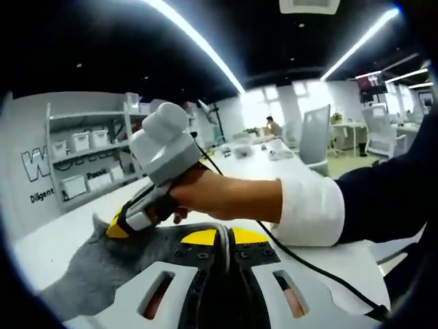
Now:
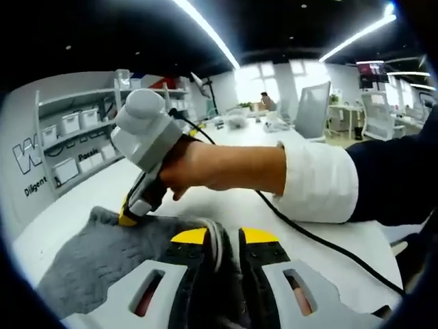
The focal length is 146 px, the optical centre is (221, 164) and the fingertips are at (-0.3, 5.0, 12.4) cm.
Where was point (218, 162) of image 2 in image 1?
[224, 193]
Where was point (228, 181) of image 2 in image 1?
[232, 211]
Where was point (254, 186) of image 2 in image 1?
[255, 217]
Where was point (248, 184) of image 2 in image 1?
[250, 215]
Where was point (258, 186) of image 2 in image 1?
[258, 216]
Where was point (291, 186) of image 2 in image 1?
[287, 214]
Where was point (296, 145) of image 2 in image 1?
[291, 179]
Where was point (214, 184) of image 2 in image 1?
[219, 214]
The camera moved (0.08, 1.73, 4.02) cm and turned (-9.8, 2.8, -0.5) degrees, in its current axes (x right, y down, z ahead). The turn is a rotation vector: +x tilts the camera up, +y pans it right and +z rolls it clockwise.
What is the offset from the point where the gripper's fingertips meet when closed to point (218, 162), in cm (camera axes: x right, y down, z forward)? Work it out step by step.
Same point in image 1: (224, 193)
Lens distortion: small
Without the rotation = (224, 193) rotated by (9.8, -2.8, 0.5) degrees = (217, 168)
Parallax in y = 168 - 162 = 6 px, too small to triangulate
Depth ≈ 15.1 cm
Right of the camera = (x - centre x) × depth / focal length = (218 - 221) × 15.1 / 146 = -0.3 cm
Down from the camera = (y - centre y) × depth / focal length = (162 - 164) × 15.1 / 146 = -0.2 cm
Offset = (right, down, depth) - fingertips = (-0.3, -0.2, 15.1) - (-0.3, 5.0, 12.4) = (0.0, -5.2, 2.7) cm
Would closing now pinch that exact spot? no
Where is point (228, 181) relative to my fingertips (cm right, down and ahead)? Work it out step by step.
Same point in image 1: (232, 211)
Lens distortion: small
Without the rotation = (232, 211) rotated by (9.8, -2.8, 0.5) degrees = (224, 185)
Parallax in x = 224 - 228 = -4 px, too small to triangulate
Depth ≈ 15.7 cm
Right of the camera = (x - centre x) × depth / focal length = (228 - 221) × 15.7 / 146 = 0.8 cm
Down from the camera = (y - centre y) × depth / focal length = (181 - 164) × 15.7 / 146 = 1.8 cm
Offset = (right, down, depth) - fingertips = (0.8, 1.8, 15.7) - (-0.3, 5.0, 12.4) = (1.1, -3.2, 3.3) cm
Would closing now pinch that exact spot? no
